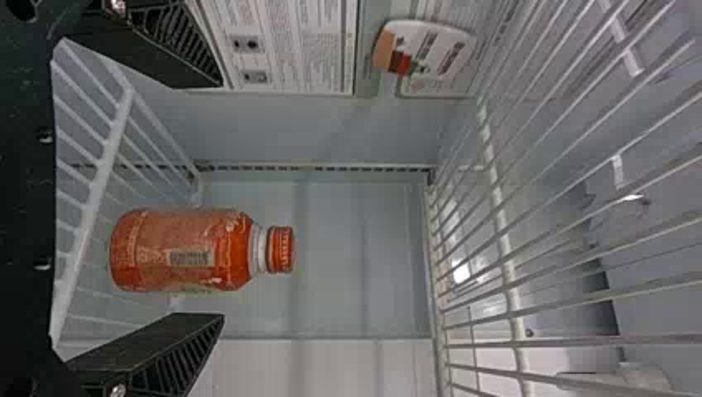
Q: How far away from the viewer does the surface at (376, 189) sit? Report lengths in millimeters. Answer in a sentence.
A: That's 458 millimetres.
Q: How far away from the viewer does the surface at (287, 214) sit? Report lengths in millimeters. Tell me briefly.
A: Somewhere near 440 millimetres.
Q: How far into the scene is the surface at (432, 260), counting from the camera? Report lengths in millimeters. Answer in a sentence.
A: It's about 394 millimetres away.
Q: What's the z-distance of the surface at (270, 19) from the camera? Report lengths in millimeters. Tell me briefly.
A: Looks like 238 millimetres.
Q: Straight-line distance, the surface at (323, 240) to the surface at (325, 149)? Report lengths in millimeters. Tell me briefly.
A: roughly 111 millimetres
